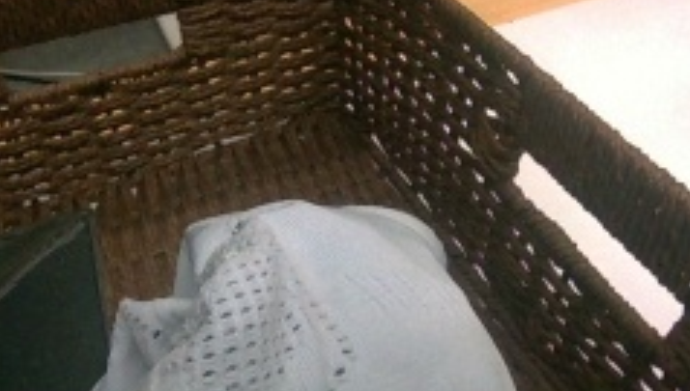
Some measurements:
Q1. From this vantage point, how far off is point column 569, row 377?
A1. About 24.2 cm.

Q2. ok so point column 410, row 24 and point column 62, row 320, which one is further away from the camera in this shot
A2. Probably point column 410, row 24.

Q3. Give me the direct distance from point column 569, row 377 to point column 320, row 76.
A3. approx 20.3 cm

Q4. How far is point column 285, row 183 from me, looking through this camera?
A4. About 33.5 cm from the camera.

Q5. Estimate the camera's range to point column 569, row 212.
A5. 32.6 cm from the camera.

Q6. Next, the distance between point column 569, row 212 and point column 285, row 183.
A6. 14.9 cm or so.

